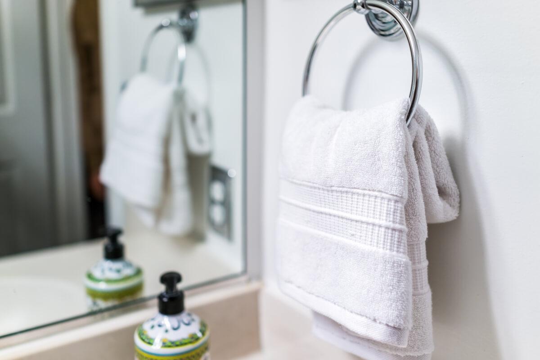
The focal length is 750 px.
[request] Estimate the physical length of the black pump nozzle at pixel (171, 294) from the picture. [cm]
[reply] 4.6 centimetres
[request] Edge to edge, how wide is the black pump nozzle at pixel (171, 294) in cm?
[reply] 2.7 centimetres
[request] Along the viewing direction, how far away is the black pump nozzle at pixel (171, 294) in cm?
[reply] 79.8 centimetres
